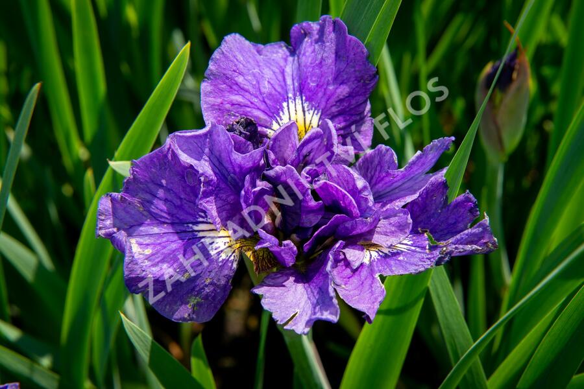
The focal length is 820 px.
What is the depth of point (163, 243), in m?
0.245
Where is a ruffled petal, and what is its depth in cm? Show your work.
Location: (169, 238)
Edges: (136, 161), (204, 321)
Span in the image = sqrt((204 - 136)^2 + (321 - 161)^2) = 174 px
True span: about 5.2 cm
Distance from the camera = focal length * true span / span in the image = 820 * 5.2 / 174 = 24.5 cm
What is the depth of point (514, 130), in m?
0.352
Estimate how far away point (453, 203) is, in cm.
25.4
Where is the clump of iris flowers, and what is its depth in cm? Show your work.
Location: (285, 191)
Edges: (100, 217), (441, 172)
Span in the image = sqrt((441 - 100)^2 + (217 - 172)^2) = 344 px
True span: about 10.5 cm
Distance from the camera = focal length * true span / span in the image = 820 * 10.5 / 344 = 25.0 cm
